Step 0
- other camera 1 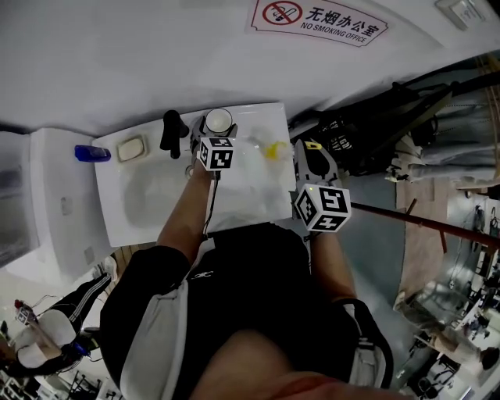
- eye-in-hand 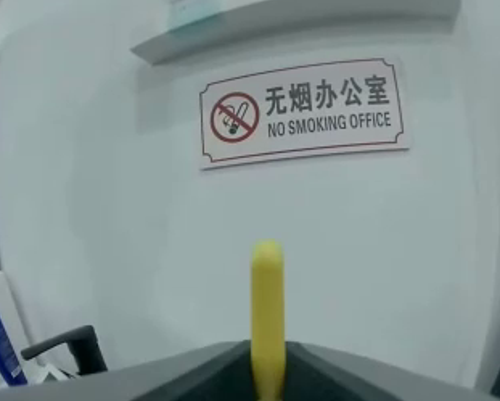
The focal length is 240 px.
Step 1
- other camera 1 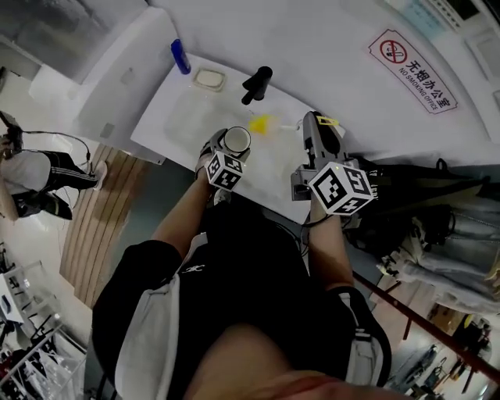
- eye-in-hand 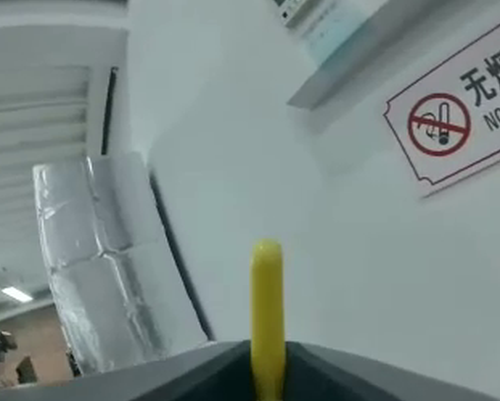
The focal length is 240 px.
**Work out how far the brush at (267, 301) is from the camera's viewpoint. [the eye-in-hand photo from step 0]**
90 mm

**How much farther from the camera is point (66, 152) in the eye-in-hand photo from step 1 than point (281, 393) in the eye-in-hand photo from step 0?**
1849 mm

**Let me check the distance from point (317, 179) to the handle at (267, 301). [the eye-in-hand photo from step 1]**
272 mm

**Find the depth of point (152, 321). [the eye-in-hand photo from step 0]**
348 mm

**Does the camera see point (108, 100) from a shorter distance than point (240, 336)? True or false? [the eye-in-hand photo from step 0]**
False

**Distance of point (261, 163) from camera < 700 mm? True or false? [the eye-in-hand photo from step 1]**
True

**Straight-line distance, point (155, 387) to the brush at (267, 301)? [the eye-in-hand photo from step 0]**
50 mm

